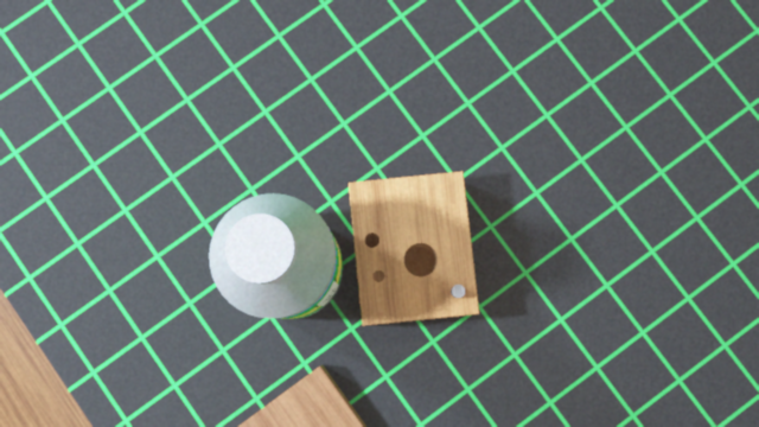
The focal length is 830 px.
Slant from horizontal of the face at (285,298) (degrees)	57
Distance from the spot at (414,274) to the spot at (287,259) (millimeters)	143
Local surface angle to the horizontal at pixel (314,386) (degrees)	0
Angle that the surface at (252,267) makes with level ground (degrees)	0
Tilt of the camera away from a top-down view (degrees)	7
